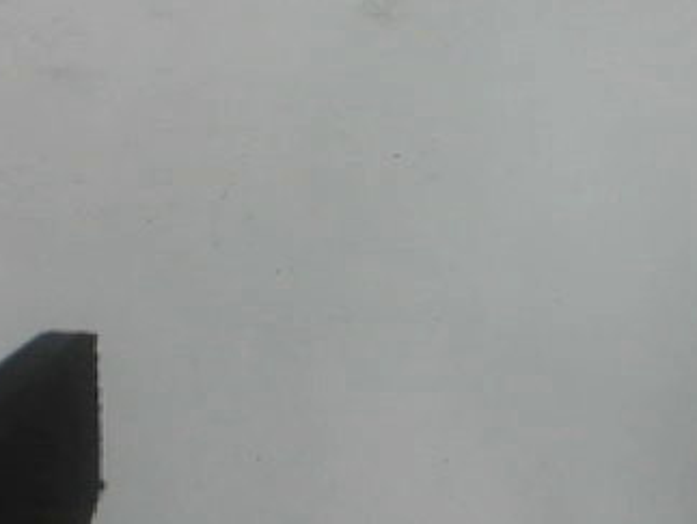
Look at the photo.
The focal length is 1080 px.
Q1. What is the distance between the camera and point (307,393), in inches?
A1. 15.5 in.

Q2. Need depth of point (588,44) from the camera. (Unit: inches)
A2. 19.1 in.

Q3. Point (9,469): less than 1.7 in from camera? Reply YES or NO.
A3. NO.

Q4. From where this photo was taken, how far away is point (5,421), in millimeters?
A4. 98 mm.

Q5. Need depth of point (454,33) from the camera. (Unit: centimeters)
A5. 49.0 cm.

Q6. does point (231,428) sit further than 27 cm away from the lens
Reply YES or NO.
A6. YES.

